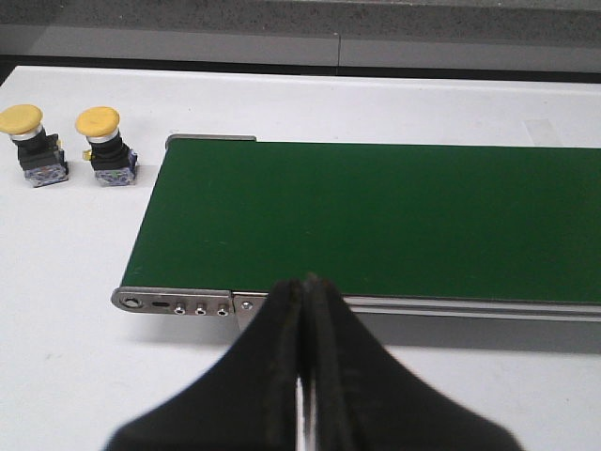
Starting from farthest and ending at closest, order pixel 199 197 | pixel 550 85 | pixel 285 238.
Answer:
pixel 550 85, pixel 199 197, pixel 285 238

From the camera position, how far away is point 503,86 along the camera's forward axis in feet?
1.863

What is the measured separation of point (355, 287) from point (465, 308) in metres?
0.073

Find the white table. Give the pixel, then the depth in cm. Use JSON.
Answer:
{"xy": [76, 329], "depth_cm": 35.9}

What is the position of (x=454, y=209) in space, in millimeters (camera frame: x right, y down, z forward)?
(116, 3, 352)

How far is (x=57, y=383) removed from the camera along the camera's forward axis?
1.089 feet

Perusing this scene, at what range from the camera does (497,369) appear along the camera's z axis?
13.30 inches

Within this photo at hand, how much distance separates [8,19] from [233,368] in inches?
25.14

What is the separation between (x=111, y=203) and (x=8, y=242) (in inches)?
3.58

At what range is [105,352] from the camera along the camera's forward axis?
0.347 m

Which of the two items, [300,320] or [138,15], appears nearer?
[300,320]

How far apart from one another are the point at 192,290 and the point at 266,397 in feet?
0.829

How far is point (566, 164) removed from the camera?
383mm

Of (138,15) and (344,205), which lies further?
(138,15)

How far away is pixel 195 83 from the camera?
57.3 centimetres

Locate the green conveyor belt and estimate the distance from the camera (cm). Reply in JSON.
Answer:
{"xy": [376, 216], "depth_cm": 34.8}

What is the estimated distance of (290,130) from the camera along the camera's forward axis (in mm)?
516

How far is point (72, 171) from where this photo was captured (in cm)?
47.3

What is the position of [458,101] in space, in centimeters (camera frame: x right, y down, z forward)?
(18.7, -12.2, 54.8)
